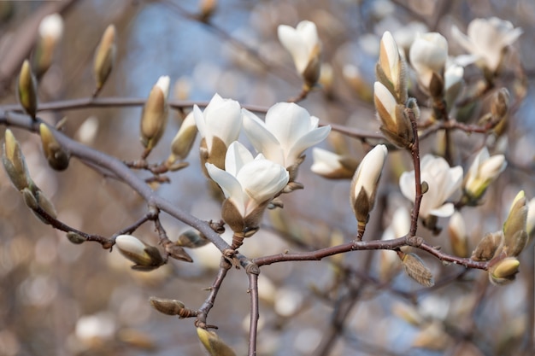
How long is the bud on twig at column 367, row 183, measured along its longest visible side? Roughly is fine. Answer: About 6 centimetres.
What's the grasp width for the white magnolia flower at column 284, row 132? Roughly is fine. Answer: About 5 centimetres.
